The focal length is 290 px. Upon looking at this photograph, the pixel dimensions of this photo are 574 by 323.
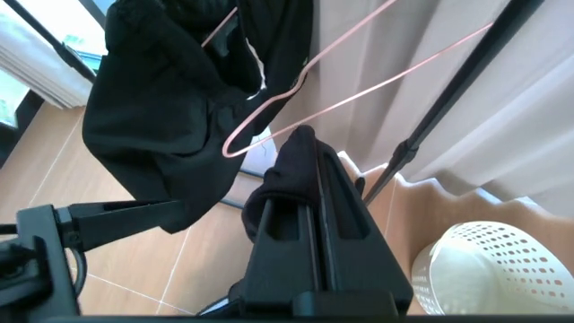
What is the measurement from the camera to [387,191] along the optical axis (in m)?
1.225

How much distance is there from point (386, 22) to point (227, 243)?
974 millimetres

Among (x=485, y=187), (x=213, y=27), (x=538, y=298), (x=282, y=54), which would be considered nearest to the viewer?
(x=213, y=27)

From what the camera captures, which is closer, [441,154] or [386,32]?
[386,32]

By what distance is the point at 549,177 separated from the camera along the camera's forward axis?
898 mm

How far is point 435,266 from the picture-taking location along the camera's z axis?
105.4cm

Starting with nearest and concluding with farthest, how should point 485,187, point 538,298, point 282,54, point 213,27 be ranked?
1. point 213,27
2. point 282,54
3. point 538,298
4. point 485,187

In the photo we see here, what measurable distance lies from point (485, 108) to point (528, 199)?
705 millimetres

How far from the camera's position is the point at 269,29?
19.04 inches

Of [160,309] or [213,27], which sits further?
[160,309]

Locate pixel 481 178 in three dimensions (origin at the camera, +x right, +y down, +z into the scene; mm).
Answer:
(714, 68, 1059)

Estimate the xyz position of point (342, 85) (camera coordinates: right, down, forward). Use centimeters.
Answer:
(16.1, -21.4, 83.4)

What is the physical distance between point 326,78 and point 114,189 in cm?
109.9

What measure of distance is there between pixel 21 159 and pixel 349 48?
5.410ft

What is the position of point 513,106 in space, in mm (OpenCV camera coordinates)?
(527, -125, 669)

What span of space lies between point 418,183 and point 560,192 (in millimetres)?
442

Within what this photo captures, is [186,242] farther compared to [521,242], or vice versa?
[186,242]

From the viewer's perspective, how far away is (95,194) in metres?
1.333

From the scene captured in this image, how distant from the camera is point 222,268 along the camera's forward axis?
1.162 metres

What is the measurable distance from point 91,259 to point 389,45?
1.377m

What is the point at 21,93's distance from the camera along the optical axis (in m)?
1.456

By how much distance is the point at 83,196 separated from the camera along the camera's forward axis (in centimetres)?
133.5

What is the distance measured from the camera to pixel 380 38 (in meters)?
0.614
